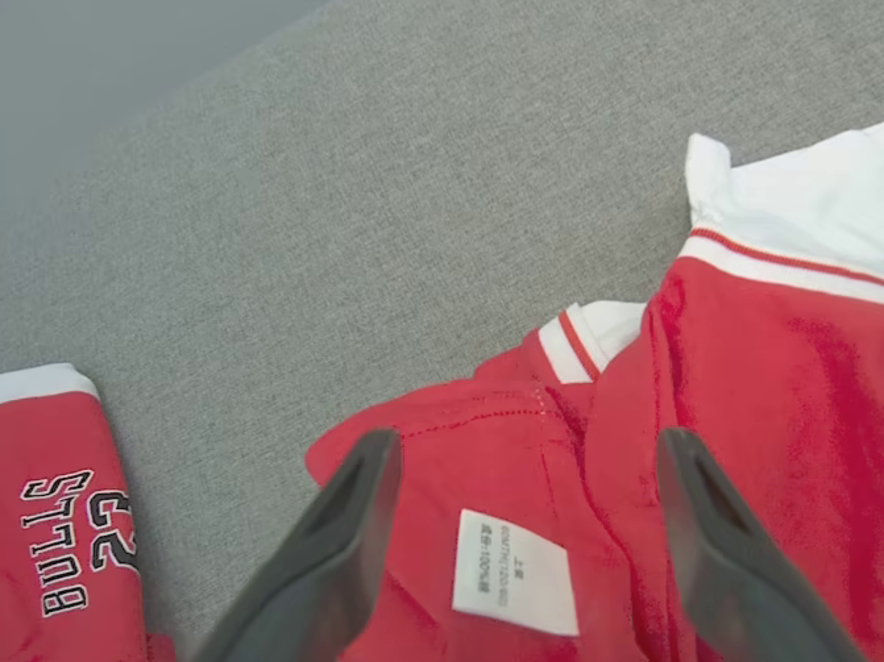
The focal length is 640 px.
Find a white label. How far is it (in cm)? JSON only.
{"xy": [509, 562], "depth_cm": 15.7}
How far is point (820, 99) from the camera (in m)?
0.252
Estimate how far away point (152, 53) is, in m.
0.502
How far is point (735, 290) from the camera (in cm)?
18.8
